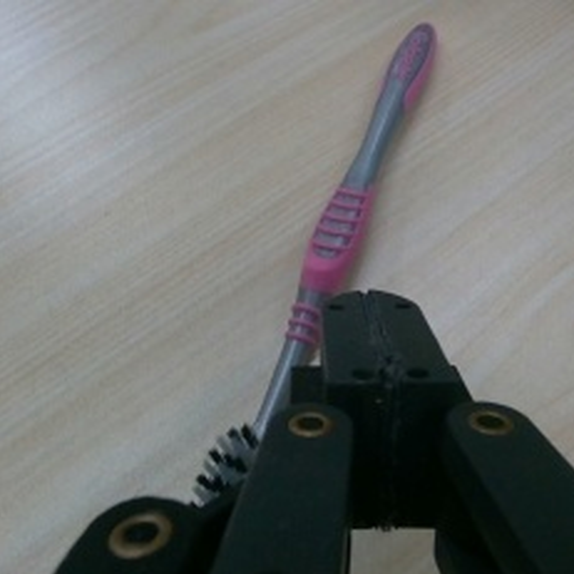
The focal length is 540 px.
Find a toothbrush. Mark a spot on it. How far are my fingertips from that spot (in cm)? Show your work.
Where the fingertips would meet: at (369, 334), depth ≈ 11.4 cm
Toothbrush: at (336, 242), depth ≈ 15.0 cm
Forward = object depth − fingertip depth = 15.0 − 11.4 = 3.6 cm
Right of the fingertips ≈ -0.6 cm
Down from the fingertips ≈ -2.3 cm
Distance = √(forward² + right² + down²) = √(3.6² + (-0.6)² + (-2.3)²) = 4.3 cm
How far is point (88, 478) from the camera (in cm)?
13.5
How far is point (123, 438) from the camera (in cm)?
13.9
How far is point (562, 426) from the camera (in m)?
0.13
